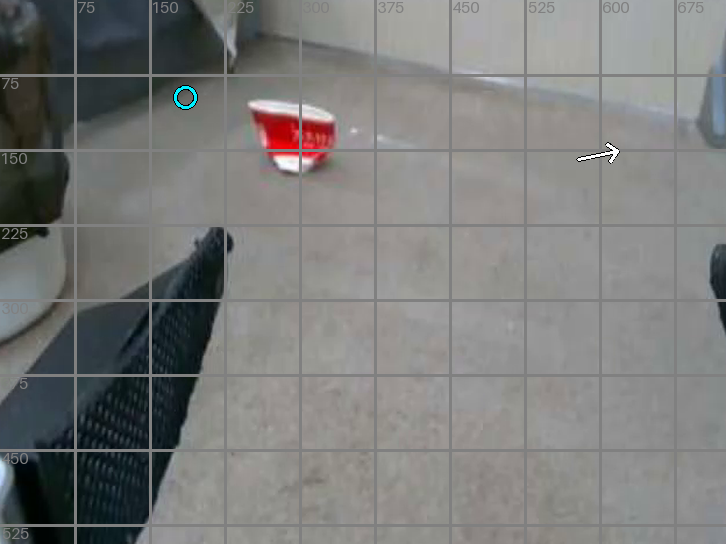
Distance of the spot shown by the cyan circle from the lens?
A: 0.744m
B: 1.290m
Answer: B: 1.290m
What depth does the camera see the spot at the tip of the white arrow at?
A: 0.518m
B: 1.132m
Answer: B: 1.132m
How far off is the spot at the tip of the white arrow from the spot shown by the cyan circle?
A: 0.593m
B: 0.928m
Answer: B: 0.928m
